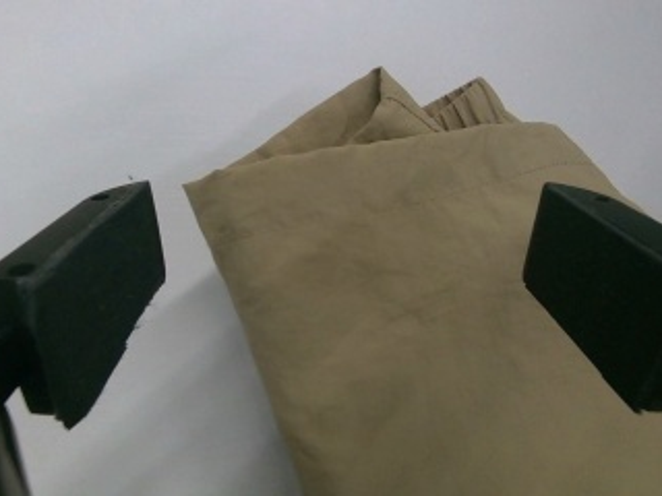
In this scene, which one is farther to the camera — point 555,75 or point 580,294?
point 555,75

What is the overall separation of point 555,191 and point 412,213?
44mm

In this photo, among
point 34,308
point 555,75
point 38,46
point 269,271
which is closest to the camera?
point 34,308

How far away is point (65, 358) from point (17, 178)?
147 mm

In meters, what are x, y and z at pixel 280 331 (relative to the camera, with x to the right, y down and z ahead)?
(-0.014, 0.023, 0.120)

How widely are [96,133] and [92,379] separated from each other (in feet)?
0.495

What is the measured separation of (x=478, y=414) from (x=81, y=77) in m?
0.216

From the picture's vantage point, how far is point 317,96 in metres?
0.223

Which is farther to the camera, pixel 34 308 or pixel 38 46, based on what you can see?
pixel 38 46

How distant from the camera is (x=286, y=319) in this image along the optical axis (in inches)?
4.73

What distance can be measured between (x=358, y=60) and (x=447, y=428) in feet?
0.606

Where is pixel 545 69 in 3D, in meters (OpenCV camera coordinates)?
(0.123, -0.103, 0.261)

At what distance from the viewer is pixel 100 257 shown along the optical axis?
7.6cm

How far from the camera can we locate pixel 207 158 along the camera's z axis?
0.198 metres

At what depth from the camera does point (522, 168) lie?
14.3 centimetres

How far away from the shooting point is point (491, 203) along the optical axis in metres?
0.135

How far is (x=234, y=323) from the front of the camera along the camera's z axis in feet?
0.570

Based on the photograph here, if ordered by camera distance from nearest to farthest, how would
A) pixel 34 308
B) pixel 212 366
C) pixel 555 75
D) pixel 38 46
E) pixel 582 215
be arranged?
pixel 34 308 → pixel 582 215 → pixel 212 366 → pixel 38 46 → pixel 555 75

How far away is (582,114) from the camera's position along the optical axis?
0.253 m

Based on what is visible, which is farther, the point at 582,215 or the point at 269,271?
the point at 269,271

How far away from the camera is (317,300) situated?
0.401 feet

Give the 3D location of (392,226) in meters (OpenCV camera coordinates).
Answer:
(0.017, -0.006, 0.128)

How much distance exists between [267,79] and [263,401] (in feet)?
0.498
